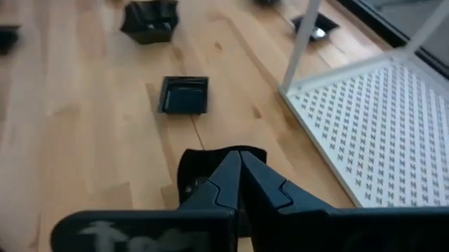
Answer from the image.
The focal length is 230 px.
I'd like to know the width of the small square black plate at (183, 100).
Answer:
6.0 centimeters
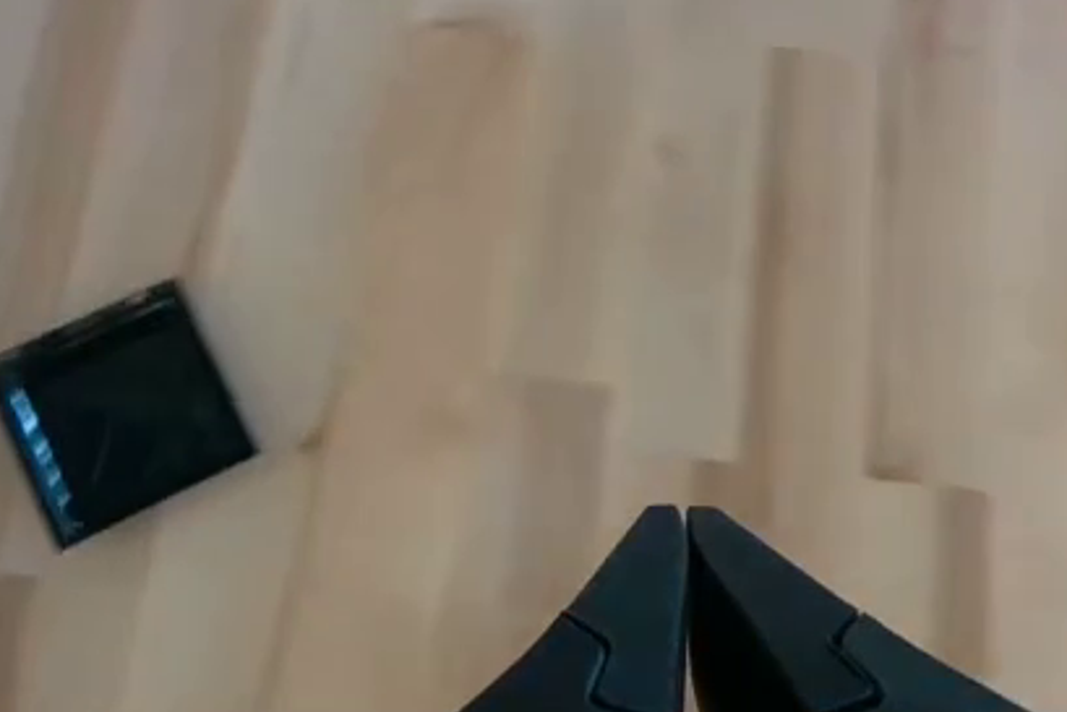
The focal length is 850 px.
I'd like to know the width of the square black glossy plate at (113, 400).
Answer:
6.1 centimeters
